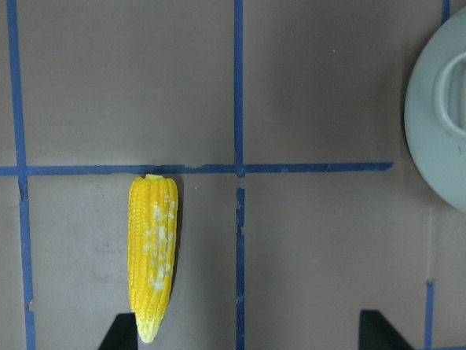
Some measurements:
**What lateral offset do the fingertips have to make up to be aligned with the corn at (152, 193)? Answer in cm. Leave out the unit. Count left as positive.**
7.8

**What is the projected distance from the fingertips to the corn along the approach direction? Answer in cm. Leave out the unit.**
21.6

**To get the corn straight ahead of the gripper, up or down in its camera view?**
up

